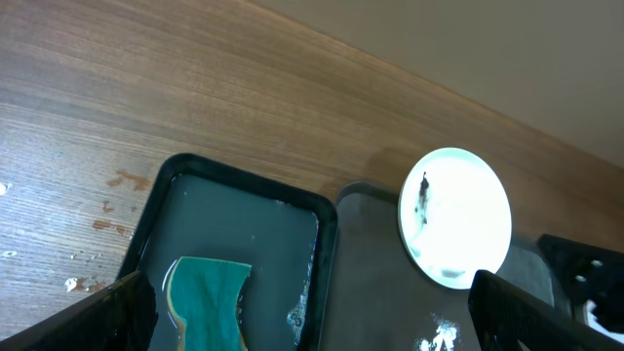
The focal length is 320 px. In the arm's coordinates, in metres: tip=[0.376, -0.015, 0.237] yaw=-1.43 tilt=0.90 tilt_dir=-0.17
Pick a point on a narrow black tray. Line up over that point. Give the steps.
Narrow black tray: at (224, 214)
Going straight down, the gripper lands at: (223, 297)
Offset right in the image ≈ -0.004 m
Offset up in the image ≈ 0.085 m
Image right, in the arm's axes = (cos(yaw), sin(yaw)) = (cos(-1.43), sin(-1.43)) = (0.140, -0.990)
Image up, in the arm's axes = (-sin(yaw), cos(yaw)) = (0.990, 0.140)
Move = offset right × image right + offset up × image up = -0.004 × (0.140, -0.990) + 0.085 × (0.990, 0.140) = (0.084, 0.016) m
Target = tip + move = (0.376, -0.015) + (0.084, 0.016) = (0.460, 0.001) m
Distance to move = √(0.084² + 0.016²) = 0.086 m
Lined up to begin with (within 0.02 m)? 0.086 ≥ 0.02, so no
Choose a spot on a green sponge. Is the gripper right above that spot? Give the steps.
Green sponge: at (207, 279)
Going straight down, the gripper lands at: (223, 297)
Offset right in the image ≈ -0.015 m
Offset up in the image ≈ 0.015 m
Image right, in the arm's axes = (cos(yaw), sin(yaw)) = (cos(-1.43), sin(-1.43)) = (0.140, -0.990)
Image up, in the arm's axes = (-sin(yaw), cos(yaw)) = (0.990, 0.140)
Move = offset right × image right + offset up × image up = -0.015 × (0.140, -0.990) + 0.015 × (0.990, 0.140) = (0.013, 0.017) m
Target = tip + move = (0.376, -0.015) + (0.013, 0.017) = (0.389, 0.002) m
Distance to move = √(0.013² + 0.017²) = 0.021 m
Lined up (within 0.02 m)? 0.021 ≥ 0.02, so no
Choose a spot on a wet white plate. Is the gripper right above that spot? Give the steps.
Wet white plate: at (453, 219)
Going straight down, the gripper lands at: (223, 297)
Offset right in the image ≈ 0.304 m
Offset up in the image ≈ 0.106 m
Image right, in the arm's axes = (cos(yaw), sin(yaw)) = (cos(-1.43), sin(-1.43)) = (0.140, -0.990)
Image up, in the arm's axes = (-sin(yaw), cos(yaw)) = (0.990, 0.140)
Move = offset right × image right + offset up × image up = 0.304 × (0.140, -0.990) + 0.106 × (0.990, 0.140) = (0.147, -0.286) m
Target = tip + move = (0.376, -0.015) + (0.147, -0.286) = (0.523, -0.301) m
Distance to move = √(0.147² + (-0.286)²) = 0.322 m
Lined up (within 0.02 m)? 0.322 ≥ 0.02, so no
